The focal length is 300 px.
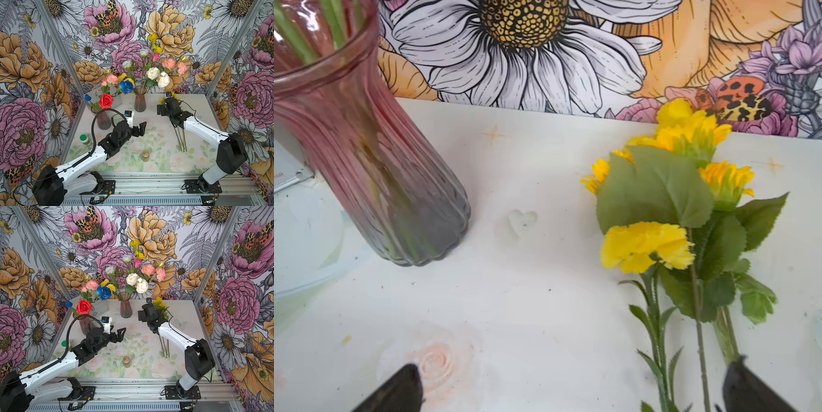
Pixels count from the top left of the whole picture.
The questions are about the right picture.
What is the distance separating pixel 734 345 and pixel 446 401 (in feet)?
0.846

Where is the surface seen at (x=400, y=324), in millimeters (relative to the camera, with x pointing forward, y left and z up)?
(306, 140, -106)

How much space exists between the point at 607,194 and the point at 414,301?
0.217m

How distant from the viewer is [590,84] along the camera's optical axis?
0.408 m

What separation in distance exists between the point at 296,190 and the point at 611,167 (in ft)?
1.241

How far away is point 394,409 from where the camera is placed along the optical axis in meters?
0.083

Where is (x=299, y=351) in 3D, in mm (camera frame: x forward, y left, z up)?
(300, 226, -124)

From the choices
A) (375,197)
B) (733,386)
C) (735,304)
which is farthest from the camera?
(735,304)

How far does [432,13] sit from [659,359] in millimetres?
413

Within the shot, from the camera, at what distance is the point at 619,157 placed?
11.87 inches

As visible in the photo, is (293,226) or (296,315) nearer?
(296,315)

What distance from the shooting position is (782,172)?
0.370 meters

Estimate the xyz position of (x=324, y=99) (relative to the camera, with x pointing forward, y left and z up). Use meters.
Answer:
(0.173, 0.120, 0.054)

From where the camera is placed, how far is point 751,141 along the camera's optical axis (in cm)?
40.0

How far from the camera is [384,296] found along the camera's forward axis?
1.052 feet

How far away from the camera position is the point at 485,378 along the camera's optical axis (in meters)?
0.280

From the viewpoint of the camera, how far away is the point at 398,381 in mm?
88

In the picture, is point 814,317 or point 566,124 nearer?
point 814,317

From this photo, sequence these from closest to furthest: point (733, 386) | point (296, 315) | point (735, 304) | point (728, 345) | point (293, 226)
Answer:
point (733, 386) → point (728, 345) → point (735, 304) → point (296, 315) → point (293, 226)

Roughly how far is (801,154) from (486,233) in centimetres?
42.2

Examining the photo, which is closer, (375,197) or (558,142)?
(375,197)

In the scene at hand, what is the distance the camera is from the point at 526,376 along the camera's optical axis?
27.8 cm

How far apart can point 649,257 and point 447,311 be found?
20.1cm
